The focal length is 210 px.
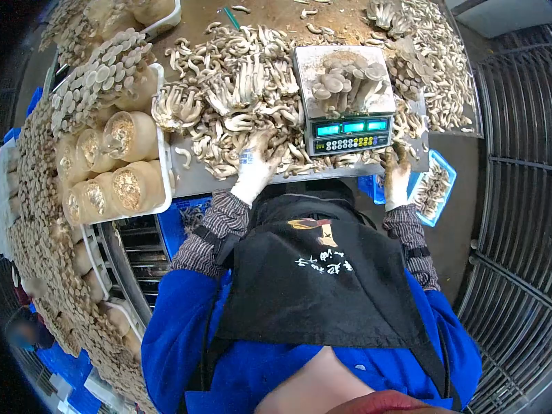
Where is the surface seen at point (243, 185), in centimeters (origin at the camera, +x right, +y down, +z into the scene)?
(-7.0, -4.5, 44.4)

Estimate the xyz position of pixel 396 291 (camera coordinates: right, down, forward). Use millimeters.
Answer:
(146, 106, 215)

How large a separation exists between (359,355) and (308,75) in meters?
0.546

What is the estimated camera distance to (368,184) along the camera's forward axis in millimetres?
1282

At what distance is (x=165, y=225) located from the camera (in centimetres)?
112.5

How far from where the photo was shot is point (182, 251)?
1.274 ft

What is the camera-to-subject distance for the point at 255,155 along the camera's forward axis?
42.1 centimetres

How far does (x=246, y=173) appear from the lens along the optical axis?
437 mm

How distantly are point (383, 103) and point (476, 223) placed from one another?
6.431ft

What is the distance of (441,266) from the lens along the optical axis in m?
1.879

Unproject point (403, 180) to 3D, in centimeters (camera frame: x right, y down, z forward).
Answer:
(28.8, -6.1, 41.7)

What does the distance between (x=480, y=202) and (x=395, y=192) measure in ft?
6.173

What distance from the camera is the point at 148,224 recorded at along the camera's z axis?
111.7 centimetres

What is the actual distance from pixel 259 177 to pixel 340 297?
0.970 feet

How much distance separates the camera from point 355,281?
0.231 m

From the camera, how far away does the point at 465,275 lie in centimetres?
148.1
